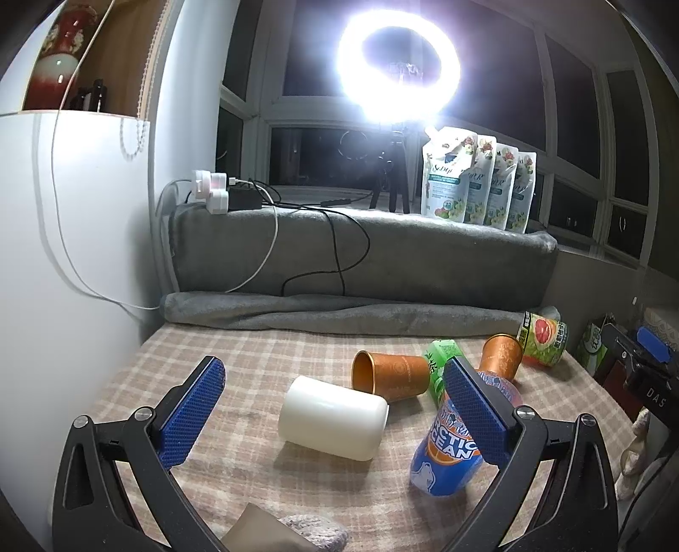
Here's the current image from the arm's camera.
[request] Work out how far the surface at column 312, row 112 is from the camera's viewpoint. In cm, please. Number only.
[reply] 97.6
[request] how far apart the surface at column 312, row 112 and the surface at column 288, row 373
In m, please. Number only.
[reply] 1.079
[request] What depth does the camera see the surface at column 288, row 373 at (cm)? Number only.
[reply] 34.6
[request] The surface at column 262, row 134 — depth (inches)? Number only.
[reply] 39.8
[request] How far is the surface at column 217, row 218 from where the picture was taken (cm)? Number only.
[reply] 42.1
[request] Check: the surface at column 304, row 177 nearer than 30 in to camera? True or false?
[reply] False
